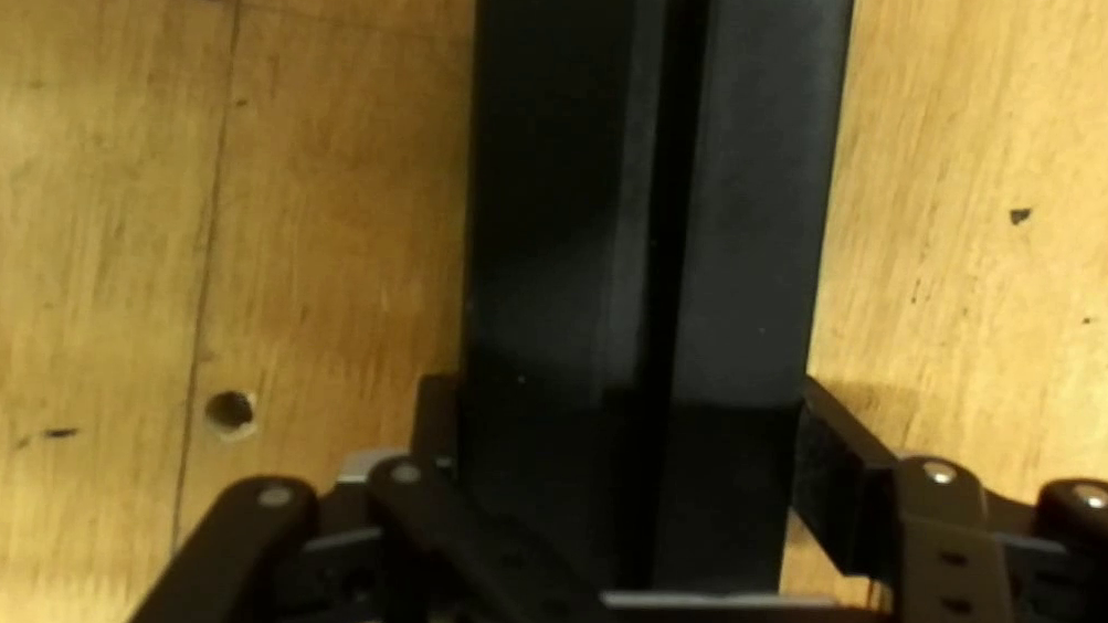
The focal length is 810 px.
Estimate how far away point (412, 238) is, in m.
0.16
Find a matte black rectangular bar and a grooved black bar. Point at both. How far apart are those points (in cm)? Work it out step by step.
Matte black rectangular bar: at (777, 12), depth ≈ 13.3 cm
Grooved black bar: at (540, 419), depth ≈ 14.6 cm
Difference in the image plane ≈ 7.8 cm
Depth difference = 14.6 - 13.3 = 1.3 cm
Total distance = sqrt(difference in the image plane^2 + depth difference^2) = sqrt(7.8^2 + 1.3^2) = 7.9 cm
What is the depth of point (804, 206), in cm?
14.0
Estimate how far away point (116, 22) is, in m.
0.15
